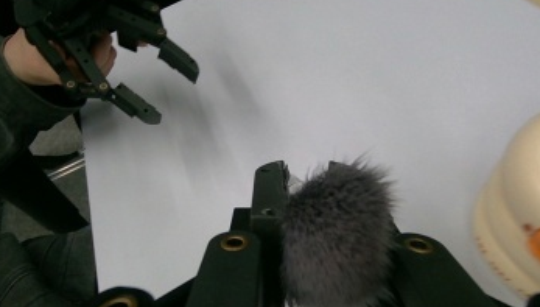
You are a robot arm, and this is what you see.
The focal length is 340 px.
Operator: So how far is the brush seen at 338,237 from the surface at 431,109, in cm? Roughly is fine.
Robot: 28
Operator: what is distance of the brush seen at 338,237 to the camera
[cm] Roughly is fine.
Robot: 7
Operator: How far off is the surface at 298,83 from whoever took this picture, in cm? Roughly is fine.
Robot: 37
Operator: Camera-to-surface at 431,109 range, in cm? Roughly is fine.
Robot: 31
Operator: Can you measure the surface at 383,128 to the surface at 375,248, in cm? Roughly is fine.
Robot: 26
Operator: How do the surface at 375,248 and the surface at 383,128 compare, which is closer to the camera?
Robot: surface at 375,248
